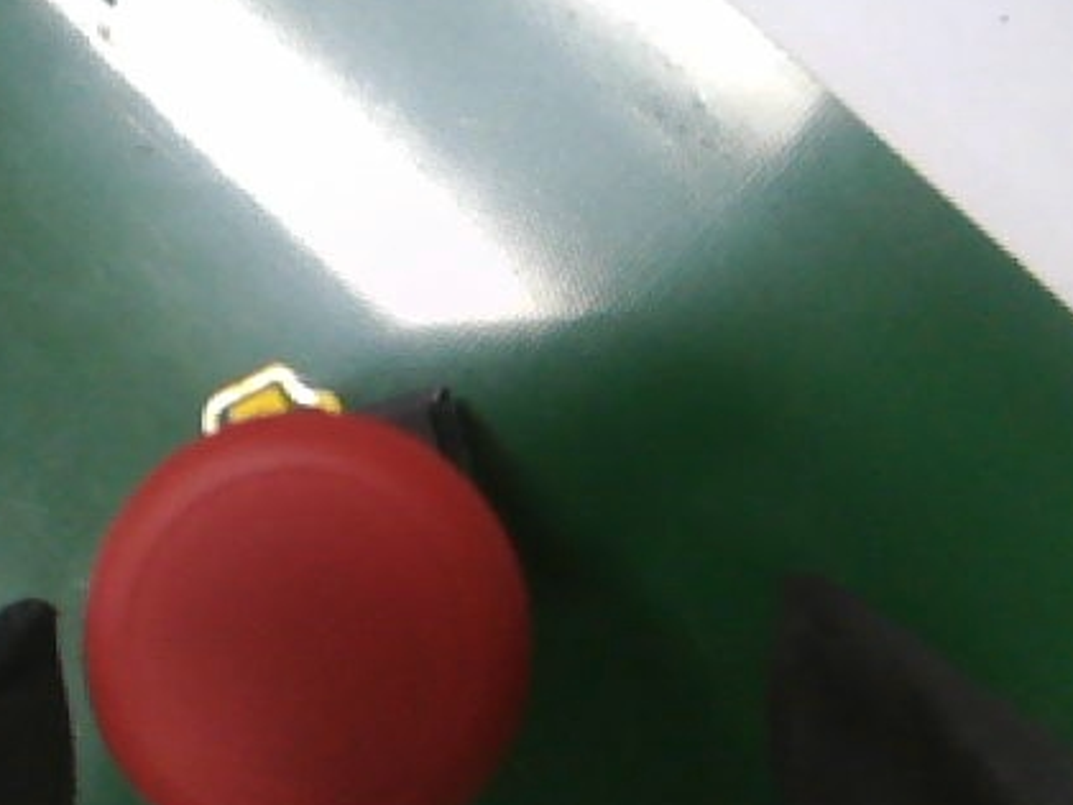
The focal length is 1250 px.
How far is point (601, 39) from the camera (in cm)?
17.6
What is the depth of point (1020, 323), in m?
0.171
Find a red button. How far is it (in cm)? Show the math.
Location: (310, 609)
Opposite edges: (88, 641), (530, 641)
Size in pixels = 530 - 88 = 442 px
Actual size: about 3.4 cm
Distance from the camera = focal length * actual size / size in pixels = 1250 * 3.4 / 442 = 9.6 cm
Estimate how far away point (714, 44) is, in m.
0.175
